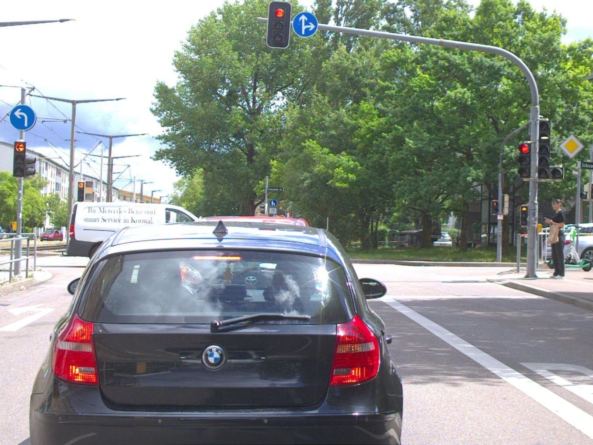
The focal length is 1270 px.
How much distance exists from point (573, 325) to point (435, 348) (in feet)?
12.7

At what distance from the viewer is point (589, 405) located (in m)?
10.2

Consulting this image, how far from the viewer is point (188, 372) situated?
5.37 m

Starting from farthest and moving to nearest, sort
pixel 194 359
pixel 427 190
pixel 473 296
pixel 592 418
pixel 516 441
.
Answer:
pixel 427 190 > pixel 473 296 > pixel 592 418 > pixel 516 441 > pixel 194 359

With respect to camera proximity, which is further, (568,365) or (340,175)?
(340,175)

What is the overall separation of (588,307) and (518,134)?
118 feet

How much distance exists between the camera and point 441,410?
9.79 m

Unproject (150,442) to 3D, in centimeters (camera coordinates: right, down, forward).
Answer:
(-60, 90, 524)

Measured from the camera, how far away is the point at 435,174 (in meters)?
58.6

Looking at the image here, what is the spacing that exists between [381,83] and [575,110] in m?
10.9

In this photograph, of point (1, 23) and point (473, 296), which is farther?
point (1, 23)

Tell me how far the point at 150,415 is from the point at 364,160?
196 ft

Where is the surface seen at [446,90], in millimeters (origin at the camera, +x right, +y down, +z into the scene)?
(7146, -6240, 60644)

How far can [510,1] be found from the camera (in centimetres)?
5819

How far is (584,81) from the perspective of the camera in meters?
56.9

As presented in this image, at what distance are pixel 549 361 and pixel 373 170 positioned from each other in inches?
1987

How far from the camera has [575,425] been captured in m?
9.20

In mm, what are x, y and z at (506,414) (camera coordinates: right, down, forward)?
(1593, 1447, 9682)

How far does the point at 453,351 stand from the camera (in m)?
14.1

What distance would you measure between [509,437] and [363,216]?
6292 cm

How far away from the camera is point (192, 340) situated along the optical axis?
5.26 metres

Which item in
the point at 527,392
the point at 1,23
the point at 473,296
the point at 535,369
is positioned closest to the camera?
the point at 527,392

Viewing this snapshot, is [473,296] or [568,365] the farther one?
[473,296]
